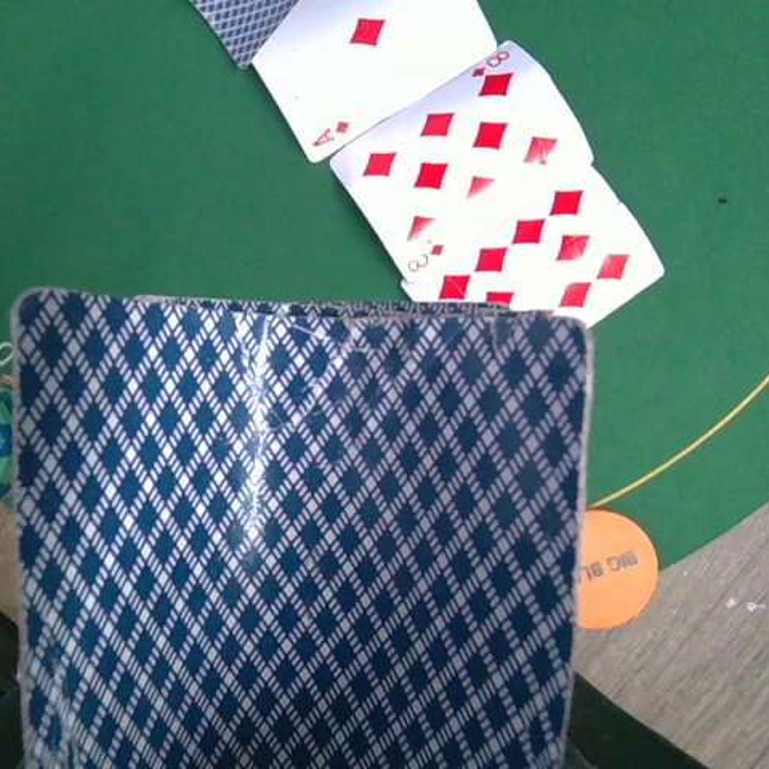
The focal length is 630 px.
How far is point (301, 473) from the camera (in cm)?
6.0
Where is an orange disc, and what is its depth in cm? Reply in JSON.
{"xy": [617, 575], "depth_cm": 24.9}
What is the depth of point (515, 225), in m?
0.242
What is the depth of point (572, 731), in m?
0.063
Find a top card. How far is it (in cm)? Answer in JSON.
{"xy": [343, 64], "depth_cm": 24.3}
